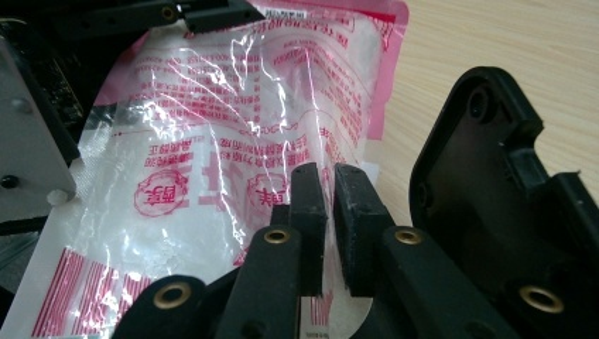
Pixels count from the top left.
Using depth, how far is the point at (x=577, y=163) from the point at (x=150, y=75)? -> ~11.1 inches.
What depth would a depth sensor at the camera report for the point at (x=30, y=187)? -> ~4.0 inches.
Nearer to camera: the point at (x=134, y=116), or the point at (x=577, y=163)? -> The point at (x=134, y=116).
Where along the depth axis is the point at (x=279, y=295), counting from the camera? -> ~2.1 inches.
